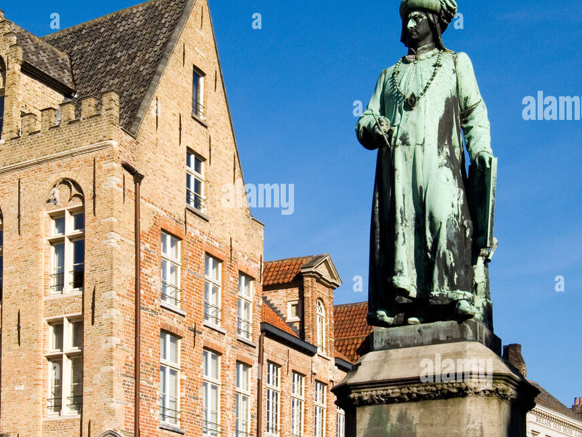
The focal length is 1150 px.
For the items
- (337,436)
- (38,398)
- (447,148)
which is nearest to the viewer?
(447,148)

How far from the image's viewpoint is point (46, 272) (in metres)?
29.9

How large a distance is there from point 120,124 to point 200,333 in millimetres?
6331

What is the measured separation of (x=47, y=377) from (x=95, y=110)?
6999 millimetres

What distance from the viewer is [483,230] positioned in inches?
343

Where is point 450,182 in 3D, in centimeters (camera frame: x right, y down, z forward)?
(119, -27, 865)

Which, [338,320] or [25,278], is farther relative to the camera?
[338,320]

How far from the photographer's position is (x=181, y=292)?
31707 mm

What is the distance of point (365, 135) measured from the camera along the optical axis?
29.2 ft

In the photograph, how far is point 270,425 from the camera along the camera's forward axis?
36.6m

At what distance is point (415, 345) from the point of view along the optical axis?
27.7ft

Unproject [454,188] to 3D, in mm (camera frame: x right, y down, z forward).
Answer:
(1219, -221, 8650)

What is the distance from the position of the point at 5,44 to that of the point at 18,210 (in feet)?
16.1

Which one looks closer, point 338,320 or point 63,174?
point 63,174

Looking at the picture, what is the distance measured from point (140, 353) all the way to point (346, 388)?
21377 mm

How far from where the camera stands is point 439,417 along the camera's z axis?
799 centimetres

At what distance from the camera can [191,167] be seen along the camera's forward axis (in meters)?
33.2

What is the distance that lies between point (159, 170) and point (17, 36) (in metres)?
5.77

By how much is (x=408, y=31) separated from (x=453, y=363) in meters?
2.77

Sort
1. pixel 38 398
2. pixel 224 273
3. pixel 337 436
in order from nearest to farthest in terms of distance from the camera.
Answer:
pixel 38 398
pixel 224 273
pixel 337 436

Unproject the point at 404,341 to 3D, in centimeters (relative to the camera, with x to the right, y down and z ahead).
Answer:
(83, 90, 850)

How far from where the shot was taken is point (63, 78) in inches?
1327

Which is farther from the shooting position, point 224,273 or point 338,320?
point 338,320
